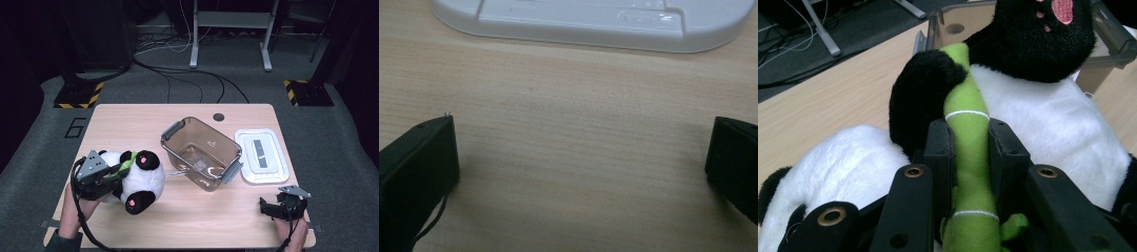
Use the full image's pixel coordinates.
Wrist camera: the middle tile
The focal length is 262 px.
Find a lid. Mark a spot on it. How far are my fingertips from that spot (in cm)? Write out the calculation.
Where the fingertips would meet: pixel (577, 123), depth ≈ 11.2 cm
Lid: pixel (591, 0), depth ≈ 13.0 cm
Ahead = object depth - fingertip depth = 13.0 - 11.2 = 1.8 cm
Right of the fingertips ≈ 0.8 cm
Down from the fingertips ≈ -6.0 cm
Straight-line distance = sqrt(ahead^2 + right^2 + down^2) = sqrt(1.8^2 + 0.8^2 + (-6.0)^2) = 6.3 cm
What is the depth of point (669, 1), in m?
0.121
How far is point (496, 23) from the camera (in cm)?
12.2
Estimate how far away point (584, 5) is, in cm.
12.4
